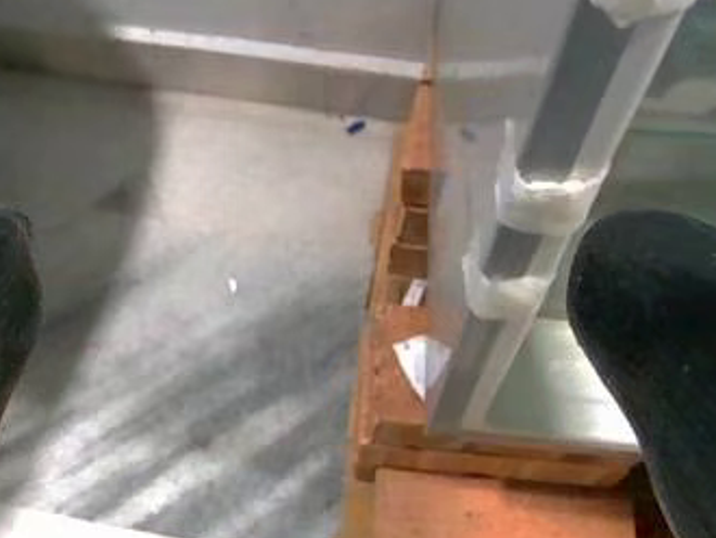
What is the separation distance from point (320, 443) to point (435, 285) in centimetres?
27.1

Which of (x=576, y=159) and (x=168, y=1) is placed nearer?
(x=576, y=159)

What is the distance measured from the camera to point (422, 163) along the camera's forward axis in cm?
74.4

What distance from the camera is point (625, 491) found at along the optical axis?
0.753 meters

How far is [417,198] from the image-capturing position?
2.531 feet

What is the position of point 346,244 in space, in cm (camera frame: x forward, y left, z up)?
(91.8, 1.4, 2.7)

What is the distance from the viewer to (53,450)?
809 mm

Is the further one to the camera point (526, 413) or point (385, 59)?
point (385, 59)

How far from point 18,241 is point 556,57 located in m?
0.214

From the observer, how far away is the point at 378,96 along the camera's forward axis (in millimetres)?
950

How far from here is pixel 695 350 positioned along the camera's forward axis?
0.084 metres

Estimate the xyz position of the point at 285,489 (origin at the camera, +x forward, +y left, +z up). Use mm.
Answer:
(808, 67, -196)

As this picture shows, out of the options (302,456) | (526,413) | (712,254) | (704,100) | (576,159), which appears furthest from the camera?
(302,456)

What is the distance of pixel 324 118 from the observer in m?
0.984

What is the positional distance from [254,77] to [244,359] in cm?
30.7

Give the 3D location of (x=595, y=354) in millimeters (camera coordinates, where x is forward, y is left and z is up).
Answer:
(101, -26, -9)

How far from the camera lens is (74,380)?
84.0 centimetres

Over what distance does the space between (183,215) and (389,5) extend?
0.988 ft

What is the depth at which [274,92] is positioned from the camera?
37.88 inches

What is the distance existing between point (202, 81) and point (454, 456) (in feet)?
1.635

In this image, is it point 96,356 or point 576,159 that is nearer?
point 576,159

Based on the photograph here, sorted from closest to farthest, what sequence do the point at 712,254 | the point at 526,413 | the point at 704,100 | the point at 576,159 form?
1. the point at 712,254
2. the point at 576,159
3. the point at 704,100
4. the point at 526,413

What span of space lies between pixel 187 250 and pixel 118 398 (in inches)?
6.53
